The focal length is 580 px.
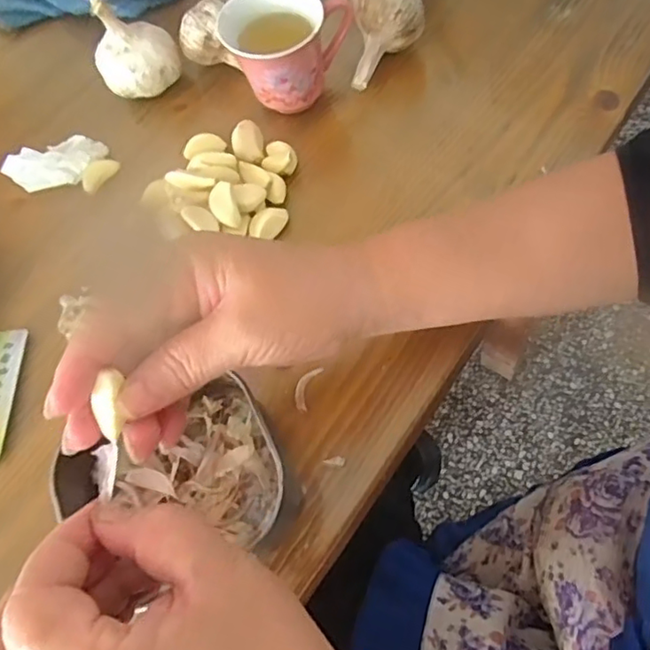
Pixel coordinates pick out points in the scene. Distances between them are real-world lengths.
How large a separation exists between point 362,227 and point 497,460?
75.1 cm

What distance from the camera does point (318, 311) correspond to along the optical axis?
0.270 meters

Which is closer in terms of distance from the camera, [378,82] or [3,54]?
[378,82]

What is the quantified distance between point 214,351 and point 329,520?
13.8cm

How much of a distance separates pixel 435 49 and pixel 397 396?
11.67 inches

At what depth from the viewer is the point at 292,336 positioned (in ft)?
0.867

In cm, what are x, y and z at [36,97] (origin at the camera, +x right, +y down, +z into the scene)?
(-23.9, -19.7, 53.6)

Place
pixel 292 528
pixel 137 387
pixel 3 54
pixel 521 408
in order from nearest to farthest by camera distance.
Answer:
pixel 137 387 → pixel 292 528 → pixel 3 54 → pixel 521 408

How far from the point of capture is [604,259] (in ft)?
1.013

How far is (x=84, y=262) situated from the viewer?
17.42 inches

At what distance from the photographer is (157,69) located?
0.458 meters

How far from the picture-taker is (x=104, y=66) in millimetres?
467

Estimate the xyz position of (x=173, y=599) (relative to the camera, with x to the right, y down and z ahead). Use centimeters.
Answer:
(-5.1, 9.8, 22.6)

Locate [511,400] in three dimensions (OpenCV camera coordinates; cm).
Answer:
(36.1, 14.2, 106.9)

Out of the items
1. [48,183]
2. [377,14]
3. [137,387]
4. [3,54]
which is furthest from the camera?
[3,54]

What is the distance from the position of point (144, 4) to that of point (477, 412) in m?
0.837

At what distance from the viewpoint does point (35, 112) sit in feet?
1.733

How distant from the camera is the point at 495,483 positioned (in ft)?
3.337

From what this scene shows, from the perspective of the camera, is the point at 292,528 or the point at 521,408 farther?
the point at 521,408

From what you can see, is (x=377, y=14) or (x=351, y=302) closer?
(x=351, y=302)

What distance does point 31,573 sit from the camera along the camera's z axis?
0.222 meters

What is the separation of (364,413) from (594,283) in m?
0.159

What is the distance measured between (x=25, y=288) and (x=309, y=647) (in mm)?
325
